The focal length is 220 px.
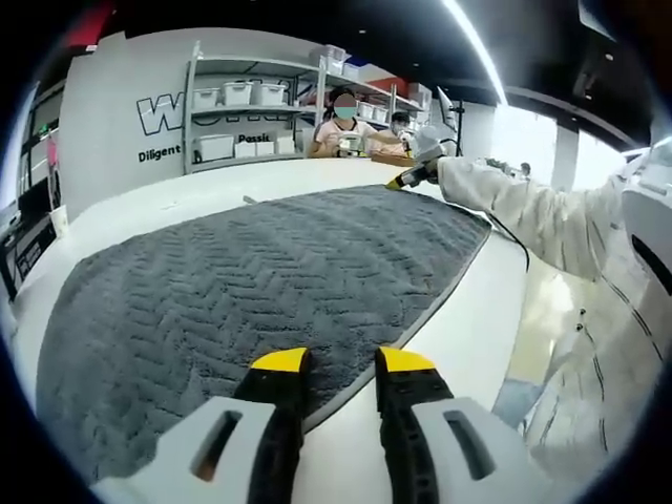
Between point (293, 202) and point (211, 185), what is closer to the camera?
point (293, 202)

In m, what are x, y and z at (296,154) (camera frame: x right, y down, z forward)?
(-0.529, -1.165, 2.462)

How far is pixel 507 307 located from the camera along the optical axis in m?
0.163

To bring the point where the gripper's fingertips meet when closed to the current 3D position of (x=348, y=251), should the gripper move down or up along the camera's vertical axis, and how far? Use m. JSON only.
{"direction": "up", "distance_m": 0.051}

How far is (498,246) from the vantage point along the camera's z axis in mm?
288

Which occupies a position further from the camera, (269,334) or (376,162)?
(376,162)

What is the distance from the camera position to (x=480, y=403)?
88 millimetres

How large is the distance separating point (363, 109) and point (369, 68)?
62.50 inches

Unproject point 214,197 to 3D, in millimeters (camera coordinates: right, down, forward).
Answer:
(-275, -118, 420)

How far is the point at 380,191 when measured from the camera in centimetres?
50.4

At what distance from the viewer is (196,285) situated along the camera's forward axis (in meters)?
0.165

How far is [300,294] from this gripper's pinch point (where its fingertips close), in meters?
0.056

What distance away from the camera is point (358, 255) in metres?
0.229

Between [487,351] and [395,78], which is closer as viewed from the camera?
[487,351]

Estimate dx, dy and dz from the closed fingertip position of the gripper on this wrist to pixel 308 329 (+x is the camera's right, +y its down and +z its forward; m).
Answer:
(-0.019, 0.000, 0.014)

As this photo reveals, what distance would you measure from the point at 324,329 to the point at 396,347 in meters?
0.048

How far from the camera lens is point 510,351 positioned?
0.390 ft

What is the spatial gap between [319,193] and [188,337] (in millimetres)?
384

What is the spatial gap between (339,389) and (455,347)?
0.279 feet

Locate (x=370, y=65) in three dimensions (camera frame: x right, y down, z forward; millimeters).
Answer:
(579, -3646, 3189)

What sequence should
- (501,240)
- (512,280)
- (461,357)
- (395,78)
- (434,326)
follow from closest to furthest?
(461,357), (434,326), (512,280), (501,240), (395,78)

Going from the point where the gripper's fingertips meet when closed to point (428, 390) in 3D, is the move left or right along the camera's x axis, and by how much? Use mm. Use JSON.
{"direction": "right", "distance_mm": 37}

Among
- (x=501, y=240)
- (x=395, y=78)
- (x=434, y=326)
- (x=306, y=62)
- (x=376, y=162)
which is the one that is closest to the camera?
(x=434, y=326)

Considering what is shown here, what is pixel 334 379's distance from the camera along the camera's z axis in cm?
10.6

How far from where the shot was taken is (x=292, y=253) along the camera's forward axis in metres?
0.226

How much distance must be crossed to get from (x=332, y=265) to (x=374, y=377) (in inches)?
4.66

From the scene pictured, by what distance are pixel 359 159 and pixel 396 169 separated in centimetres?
46.1
